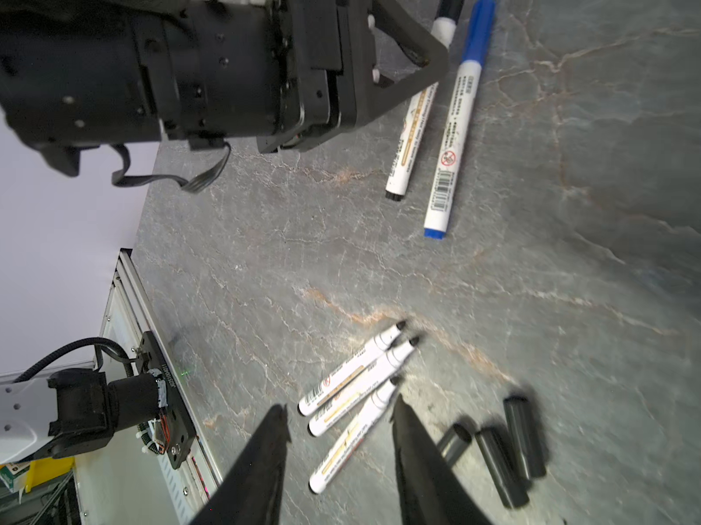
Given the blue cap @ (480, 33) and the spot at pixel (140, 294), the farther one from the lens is the spot at pixel (140, 294).
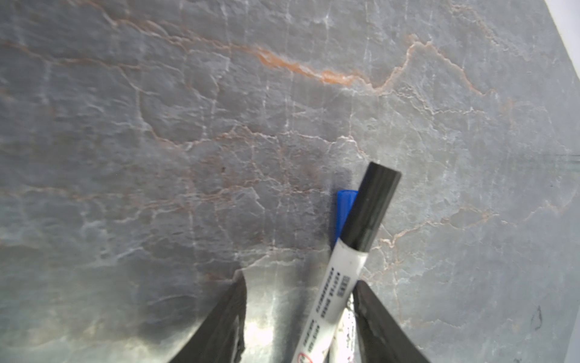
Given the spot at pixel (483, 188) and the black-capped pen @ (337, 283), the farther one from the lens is the spot at pixel (483, 188).
